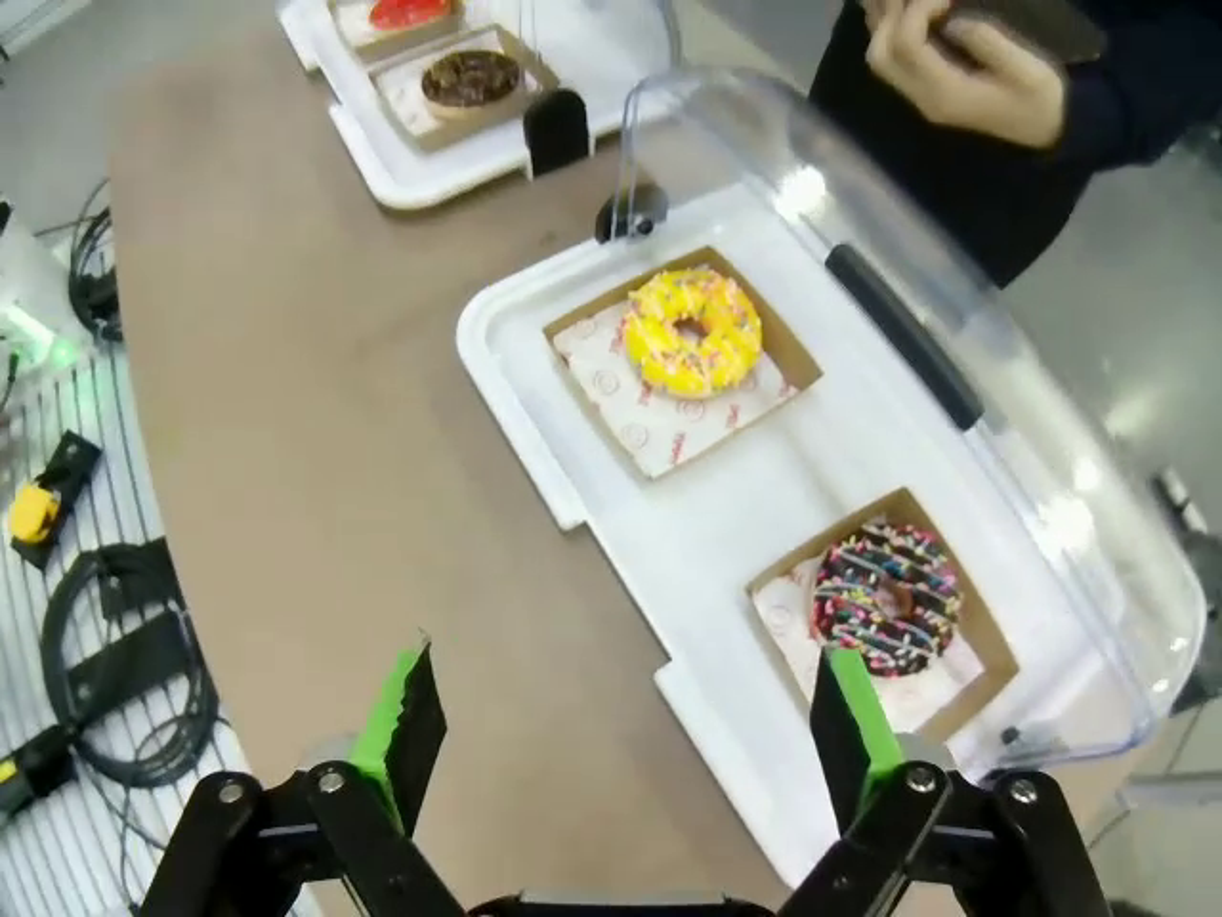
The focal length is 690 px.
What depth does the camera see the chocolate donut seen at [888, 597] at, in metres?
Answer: 0.390 m
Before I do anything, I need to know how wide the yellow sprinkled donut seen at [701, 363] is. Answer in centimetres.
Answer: 9.1 cm
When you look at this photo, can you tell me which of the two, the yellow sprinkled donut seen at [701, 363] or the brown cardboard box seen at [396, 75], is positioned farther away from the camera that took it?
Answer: the brown cardboard box
